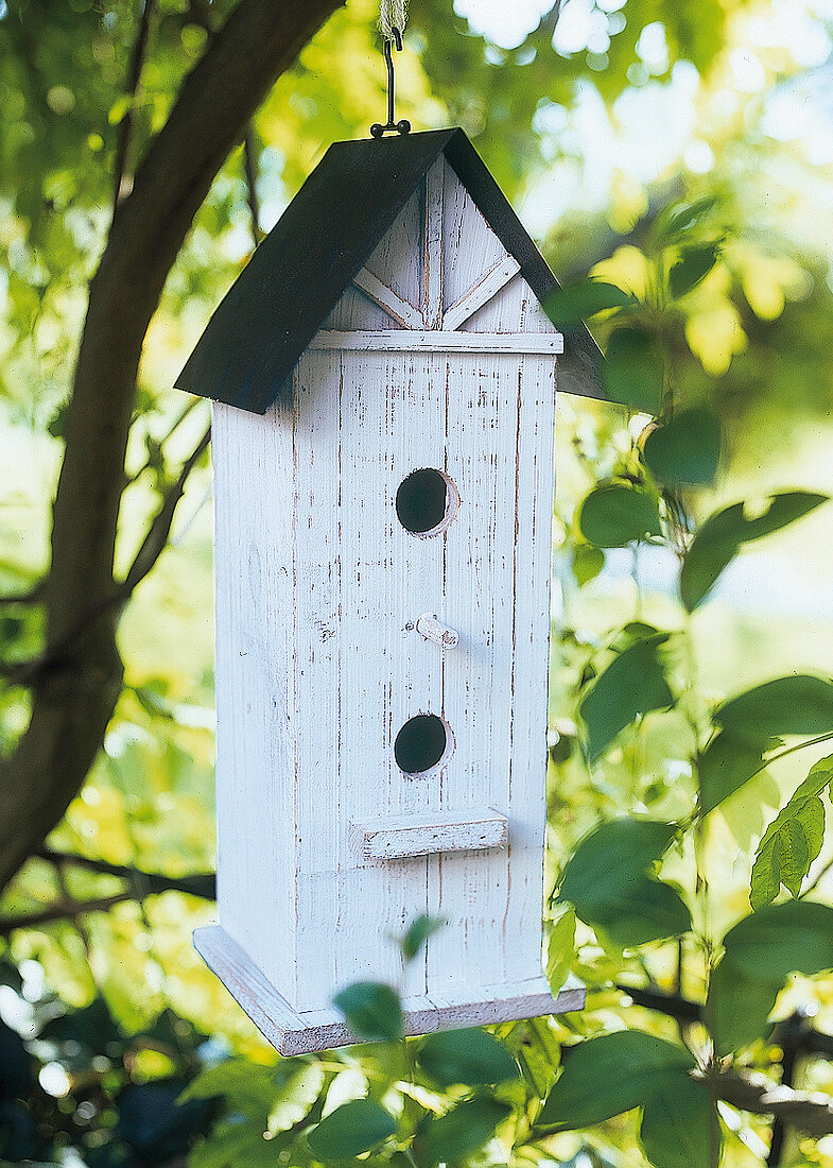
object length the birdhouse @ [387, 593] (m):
0.41
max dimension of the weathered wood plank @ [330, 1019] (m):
0.16
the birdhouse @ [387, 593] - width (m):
0.15
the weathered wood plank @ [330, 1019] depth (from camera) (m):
0.81
